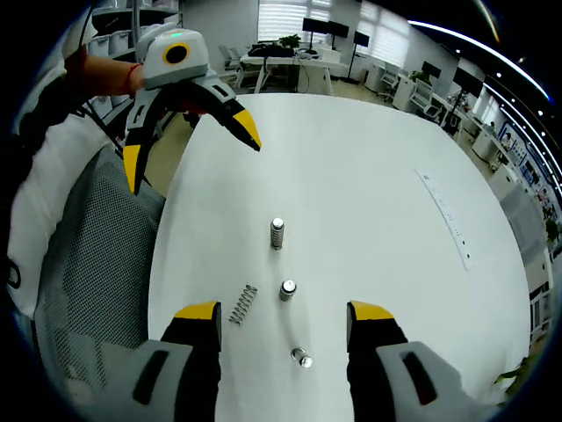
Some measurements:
(1) Tell me which of the spot at [249, 193] and the spot at [226, 120] sits nearer to the lens.
Solution: the spot at [226, 120]
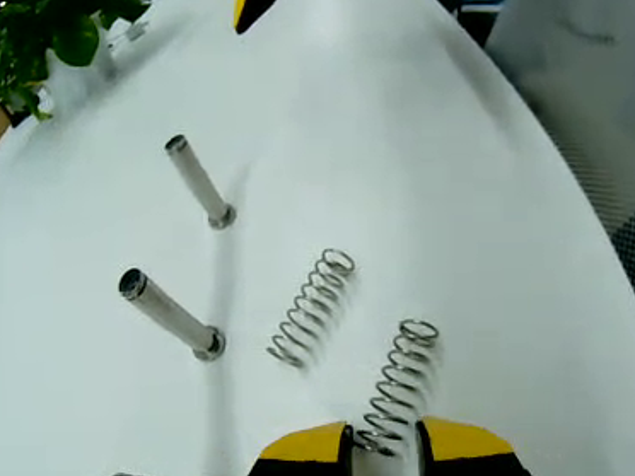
(2) Tell me which of the spot at [390, 238] and the spot at [253, 435] sits nearer to the lens.
Solution: the spot at [253, 435]
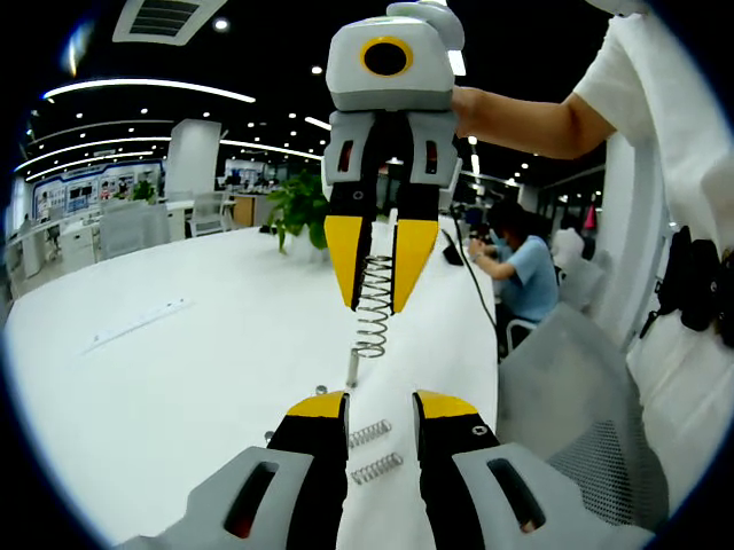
(3) Tell me which of the spot at [405, 94] and the pin at [352, 369] sits nearer to the lens.
Solution: the spot at [405, 94]
